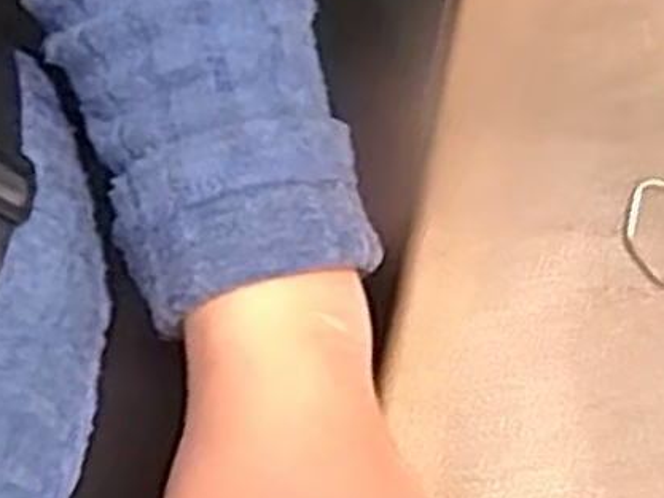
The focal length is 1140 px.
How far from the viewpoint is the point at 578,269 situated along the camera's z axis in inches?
12.29

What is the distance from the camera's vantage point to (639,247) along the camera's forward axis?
1.018 feet

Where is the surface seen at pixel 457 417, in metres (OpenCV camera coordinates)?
(0.034, 0.045, 0.305)

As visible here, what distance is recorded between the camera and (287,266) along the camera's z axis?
0.277 metres

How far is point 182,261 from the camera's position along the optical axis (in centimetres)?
28.1

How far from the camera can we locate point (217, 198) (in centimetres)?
28.0

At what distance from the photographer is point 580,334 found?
307mm

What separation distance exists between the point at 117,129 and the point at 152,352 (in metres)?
0.069

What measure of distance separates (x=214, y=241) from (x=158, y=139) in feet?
0.101

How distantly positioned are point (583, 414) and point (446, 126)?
92 mm

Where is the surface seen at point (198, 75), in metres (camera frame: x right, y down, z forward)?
(-0.032, -0.043, 0.288)

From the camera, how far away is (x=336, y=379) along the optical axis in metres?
0.280

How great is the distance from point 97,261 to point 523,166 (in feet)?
0.394

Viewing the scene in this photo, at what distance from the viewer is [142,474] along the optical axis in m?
0.340

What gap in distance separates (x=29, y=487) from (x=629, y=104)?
19.1 cm

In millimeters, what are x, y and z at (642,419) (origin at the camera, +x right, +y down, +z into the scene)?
(82, 46, 297)

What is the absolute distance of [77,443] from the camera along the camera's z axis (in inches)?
12.61
